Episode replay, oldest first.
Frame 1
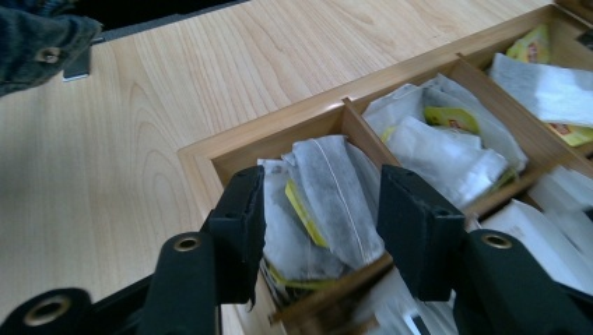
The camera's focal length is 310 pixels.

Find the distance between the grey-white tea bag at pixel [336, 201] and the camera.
4.9 inches
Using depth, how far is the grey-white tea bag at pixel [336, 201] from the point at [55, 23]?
5.3 inches
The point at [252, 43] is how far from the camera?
11.0 inches
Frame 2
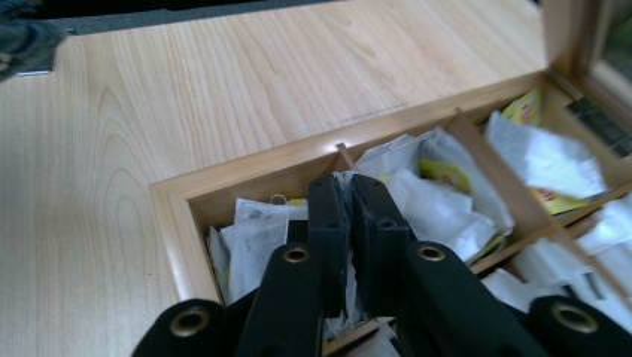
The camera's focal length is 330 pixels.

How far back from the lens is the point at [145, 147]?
8.6 inches
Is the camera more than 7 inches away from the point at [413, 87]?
Yes
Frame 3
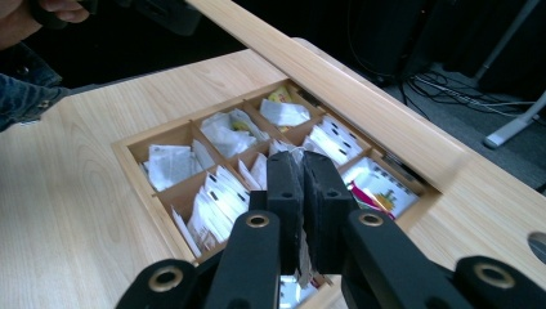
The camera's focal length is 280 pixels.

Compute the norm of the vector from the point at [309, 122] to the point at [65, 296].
11.3 inches
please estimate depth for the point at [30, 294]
9.5 inches
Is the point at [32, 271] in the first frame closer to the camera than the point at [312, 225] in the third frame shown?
No
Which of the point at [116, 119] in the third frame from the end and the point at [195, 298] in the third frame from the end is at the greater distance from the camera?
The point at [116, 119] in the third frame from the end
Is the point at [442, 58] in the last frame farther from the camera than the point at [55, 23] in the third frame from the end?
Yes
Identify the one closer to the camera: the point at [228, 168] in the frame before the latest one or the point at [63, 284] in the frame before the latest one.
The point at [228, 168] in the frame before the latest one
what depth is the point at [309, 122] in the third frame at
12.7 inches
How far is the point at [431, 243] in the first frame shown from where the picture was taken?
2.7 inches
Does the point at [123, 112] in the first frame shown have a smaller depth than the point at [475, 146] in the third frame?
Yes
